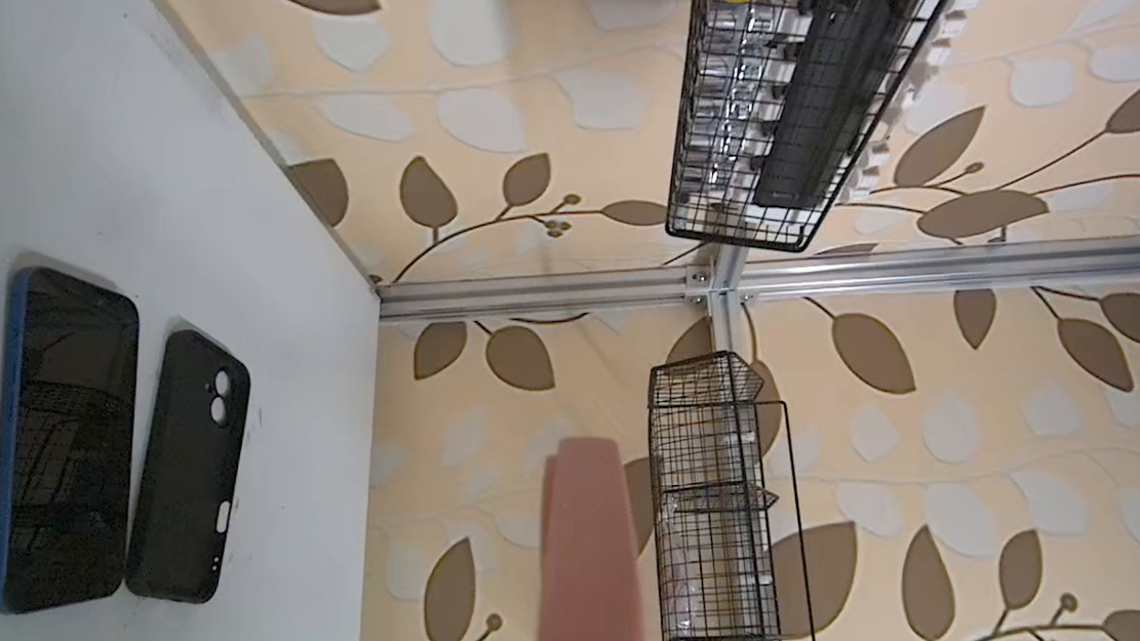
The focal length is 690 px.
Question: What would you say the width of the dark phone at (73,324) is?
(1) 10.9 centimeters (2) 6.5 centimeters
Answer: 2

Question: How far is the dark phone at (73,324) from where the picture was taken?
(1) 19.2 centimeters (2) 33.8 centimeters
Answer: 2

